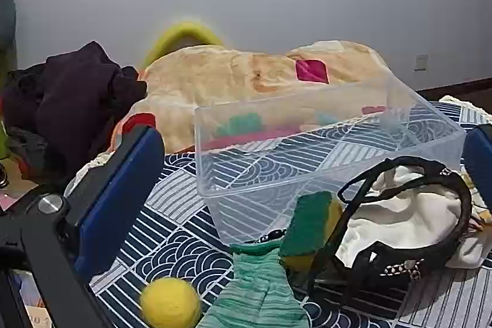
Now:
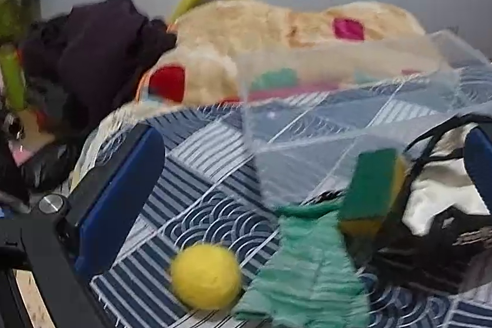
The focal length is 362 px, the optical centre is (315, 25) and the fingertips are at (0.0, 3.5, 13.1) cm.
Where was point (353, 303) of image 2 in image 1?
[295, 327]
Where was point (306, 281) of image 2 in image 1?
[253, 308]
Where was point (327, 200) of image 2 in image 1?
[274, 238]
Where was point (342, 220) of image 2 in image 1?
[282, 256]
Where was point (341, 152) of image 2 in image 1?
[292, 194]
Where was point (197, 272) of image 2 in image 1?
[163, 302]
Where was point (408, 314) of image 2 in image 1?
out of view
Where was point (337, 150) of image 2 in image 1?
[288, 193]
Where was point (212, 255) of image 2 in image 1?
[175, 287]
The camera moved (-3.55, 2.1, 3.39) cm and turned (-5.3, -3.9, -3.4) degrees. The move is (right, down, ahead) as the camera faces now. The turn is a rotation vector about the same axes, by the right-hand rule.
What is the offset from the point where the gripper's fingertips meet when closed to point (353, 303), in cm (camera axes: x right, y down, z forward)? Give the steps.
Match in image 1: (295, 327)
Lens distortion: too large to triangulate
Depth: about 17.1 cm
Right of the camera: about 2.3 cm
Down from the camera: about 16.9 cm
Offset = (right, down, depth) - fingertips = (2.3, 16.9, 17.1) - (0.0, 3.5, 13.1) = (2.3, 13.4, 4.0) cm
Between the fingers? no
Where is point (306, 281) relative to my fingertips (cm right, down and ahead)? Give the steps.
Match in image 1: (253, 308)
Lens distortion: too large to triangulate
Depth: about 18.0 cm
Right of the camera: about -0.5 cm
Down from the camera: about 15.6 cm
Offset = (right, down, depth) - fingertips = (-0.5, 15.6, 18.0) - (0.0, 3.5, 13.1) = (-0.5, 12.1, 4.9) cm
Between the fingers? no
